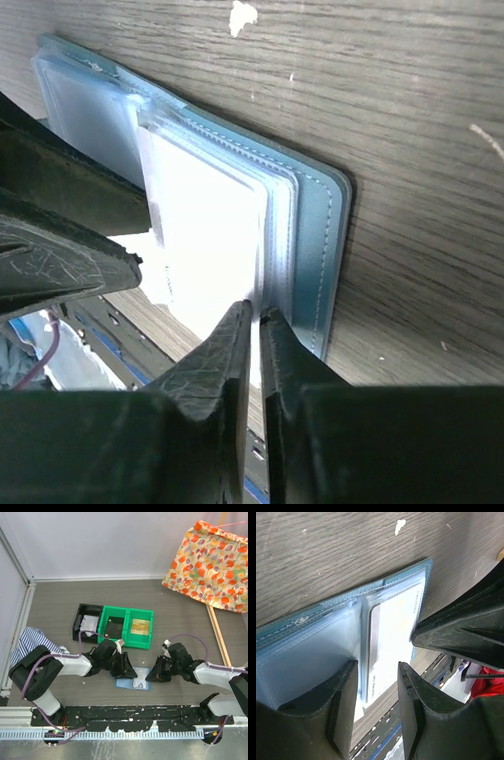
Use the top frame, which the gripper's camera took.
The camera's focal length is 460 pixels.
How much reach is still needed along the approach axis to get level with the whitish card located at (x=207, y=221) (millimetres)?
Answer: 21 mm from the fingertips.
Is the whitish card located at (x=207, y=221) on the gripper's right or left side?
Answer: That's left.
